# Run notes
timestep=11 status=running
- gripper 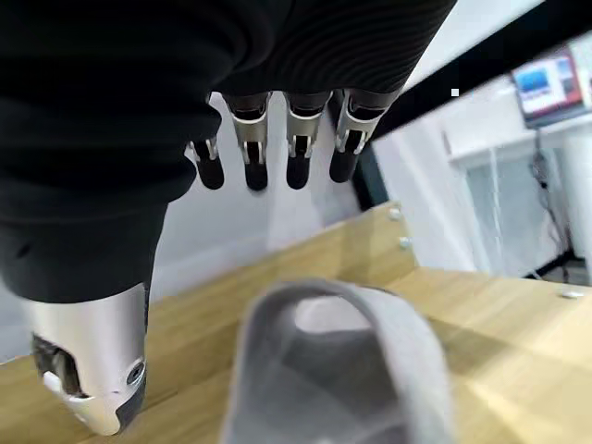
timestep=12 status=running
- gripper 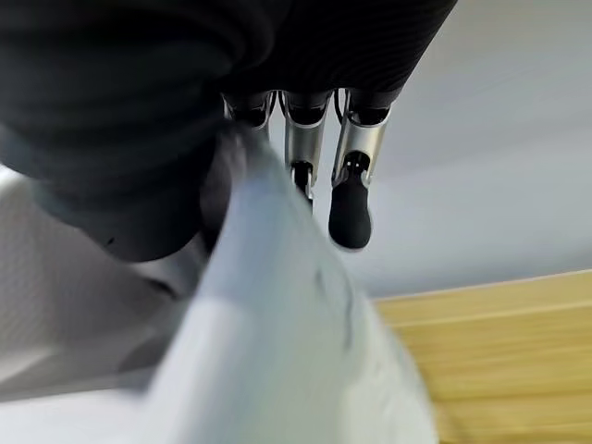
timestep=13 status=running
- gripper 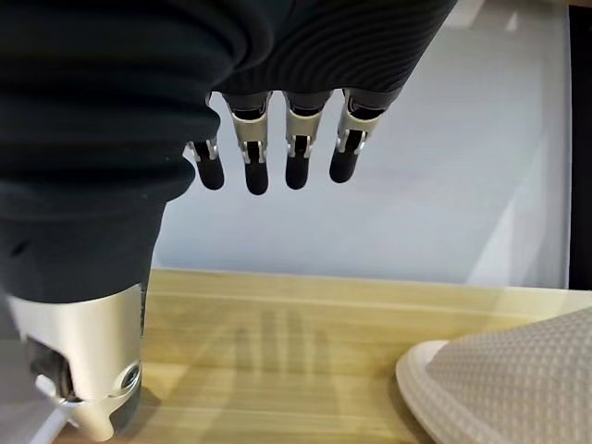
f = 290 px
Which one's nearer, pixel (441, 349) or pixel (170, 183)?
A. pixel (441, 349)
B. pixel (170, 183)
B. pixel (170, 183)
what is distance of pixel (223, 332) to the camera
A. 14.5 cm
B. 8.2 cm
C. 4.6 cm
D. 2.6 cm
A. 14.5 cm
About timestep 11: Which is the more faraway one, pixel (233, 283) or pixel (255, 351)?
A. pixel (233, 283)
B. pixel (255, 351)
A. pixel (233, 283)
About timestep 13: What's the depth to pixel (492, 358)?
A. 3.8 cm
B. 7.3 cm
B. 7.3 cm
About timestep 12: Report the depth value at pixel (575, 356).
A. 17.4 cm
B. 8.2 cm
A. 17.4 cm
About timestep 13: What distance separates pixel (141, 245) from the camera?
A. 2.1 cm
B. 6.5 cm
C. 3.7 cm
B. 6.5 cm
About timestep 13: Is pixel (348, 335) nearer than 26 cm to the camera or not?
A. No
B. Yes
B. Yes
